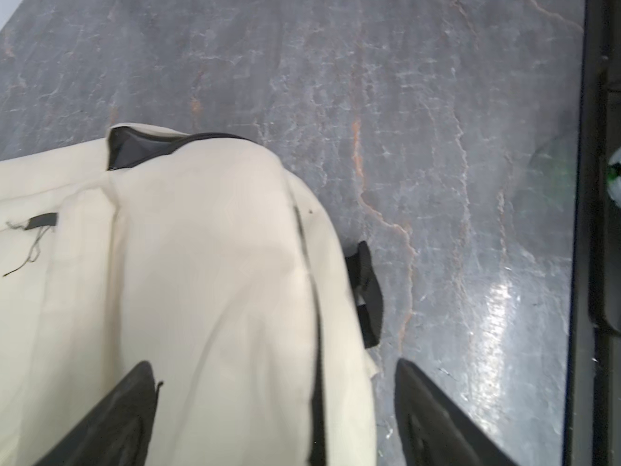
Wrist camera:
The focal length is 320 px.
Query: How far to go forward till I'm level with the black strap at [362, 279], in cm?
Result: 10.1 centimeters.
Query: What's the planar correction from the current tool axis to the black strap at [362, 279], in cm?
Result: Right by 5.7 centimeters; down by 5.5 centimeters.
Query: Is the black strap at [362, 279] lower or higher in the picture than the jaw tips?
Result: Higher.
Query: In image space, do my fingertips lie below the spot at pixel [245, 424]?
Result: No.
